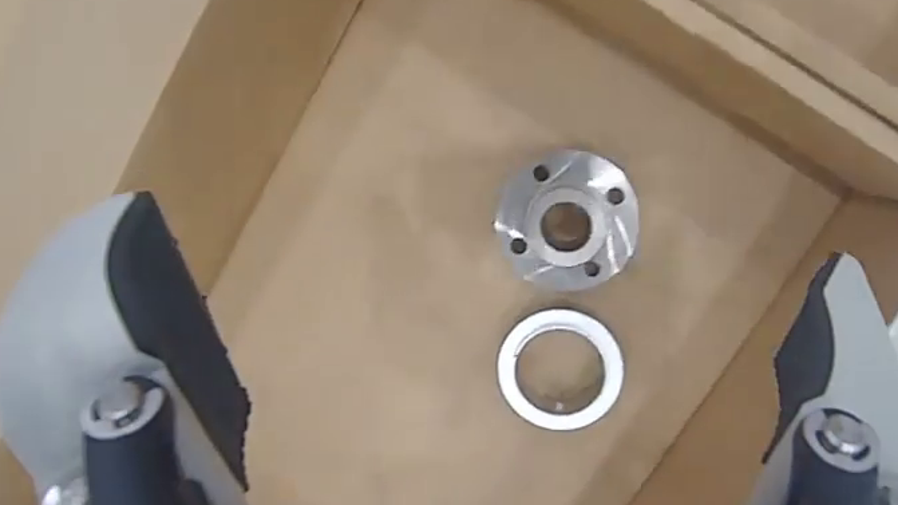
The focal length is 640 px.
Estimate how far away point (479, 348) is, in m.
0.268
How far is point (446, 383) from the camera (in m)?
0.271
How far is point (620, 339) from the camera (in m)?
0.260
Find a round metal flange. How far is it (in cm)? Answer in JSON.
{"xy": [569, 208], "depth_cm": 24.3}
